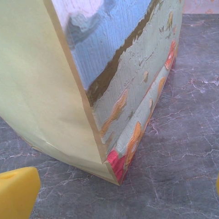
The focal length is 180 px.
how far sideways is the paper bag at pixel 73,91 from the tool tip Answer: left: 2.3 cm
